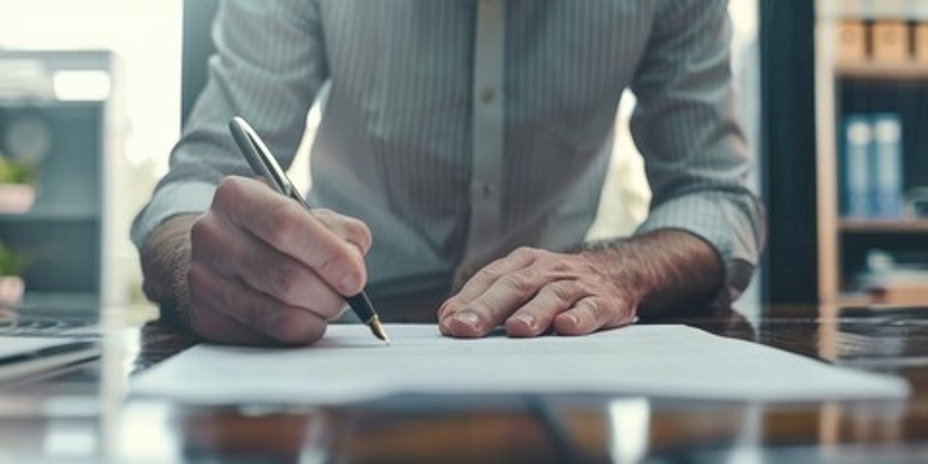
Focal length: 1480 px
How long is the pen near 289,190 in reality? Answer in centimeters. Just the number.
14.1
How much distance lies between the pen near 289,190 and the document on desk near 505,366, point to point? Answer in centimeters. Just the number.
18.5
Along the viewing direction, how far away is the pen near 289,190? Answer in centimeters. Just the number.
76.0
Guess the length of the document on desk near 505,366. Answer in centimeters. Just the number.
32.4
